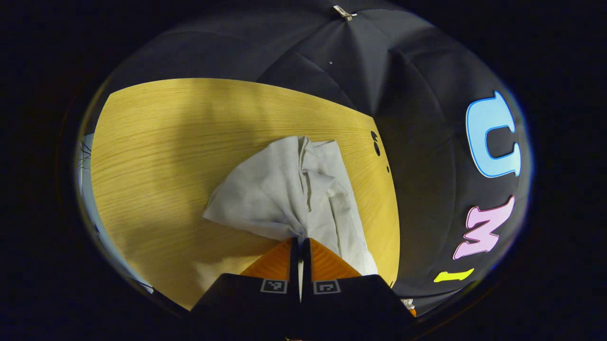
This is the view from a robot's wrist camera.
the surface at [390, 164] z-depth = 23.0 inches.
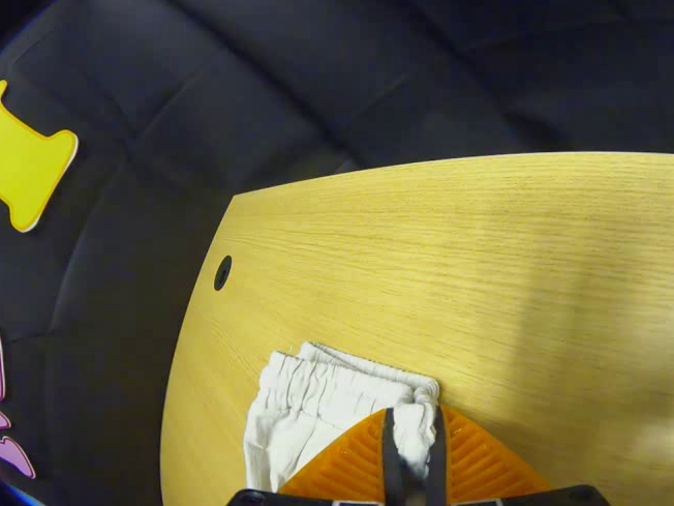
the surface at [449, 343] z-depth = 5.9 inches.
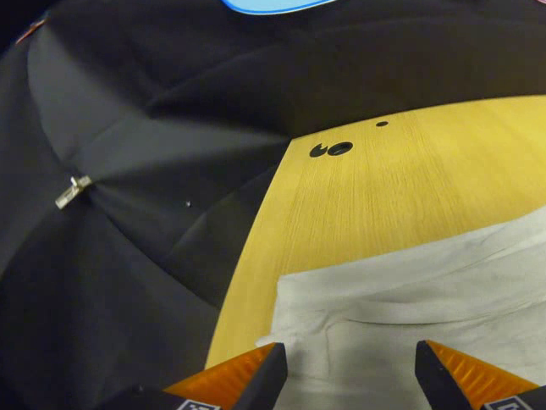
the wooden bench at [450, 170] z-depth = 13.0 inches.
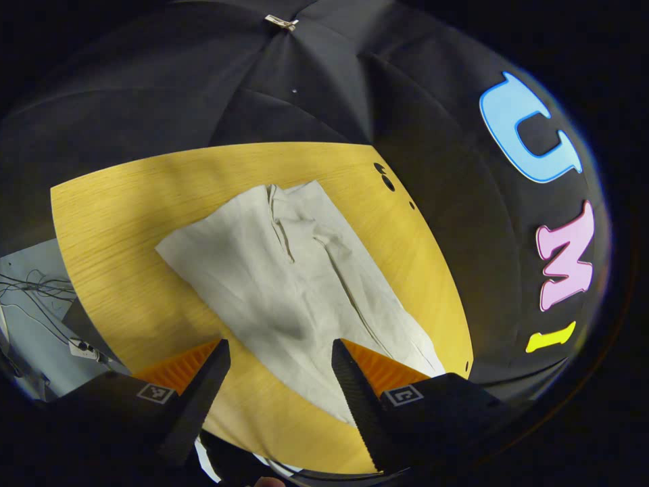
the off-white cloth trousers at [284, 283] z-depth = 7.4 inches.
